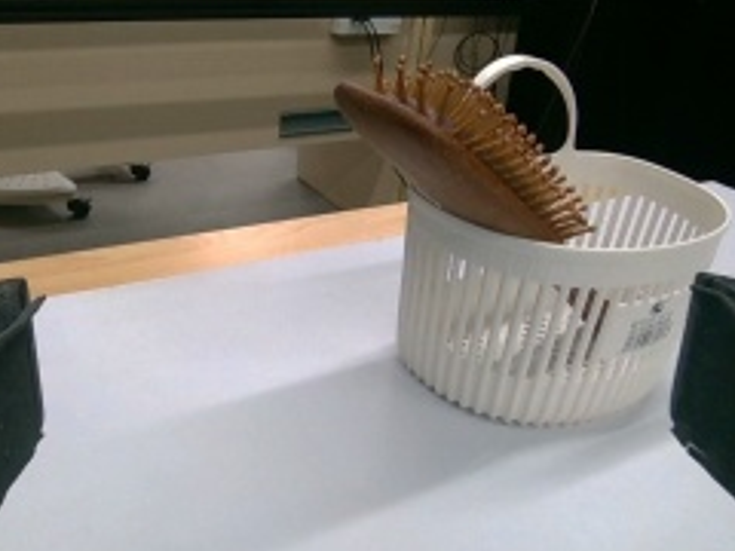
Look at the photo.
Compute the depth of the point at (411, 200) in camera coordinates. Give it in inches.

12.7

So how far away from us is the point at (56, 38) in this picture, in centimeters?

121.6

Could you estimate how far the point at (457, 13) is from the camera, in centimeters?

133.5

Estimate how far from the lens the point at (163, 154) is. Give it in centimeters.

146.8

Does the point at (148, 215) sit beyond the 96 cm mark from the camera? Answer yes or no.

Yes

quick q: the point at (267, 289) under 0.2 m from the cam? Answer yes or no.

No

